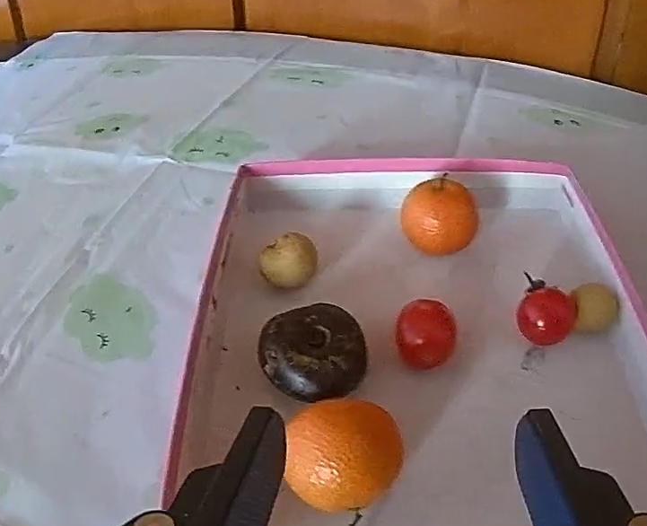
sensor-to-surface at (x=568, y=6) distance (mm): 431
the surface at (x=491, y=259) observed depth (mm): 273
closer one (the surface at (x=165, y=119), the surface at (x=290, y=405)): surface at (x=290, y=405)
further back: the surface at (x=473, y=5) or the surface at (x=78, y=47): surface at (x=78, y=47)
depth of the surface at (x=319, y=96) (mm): 415
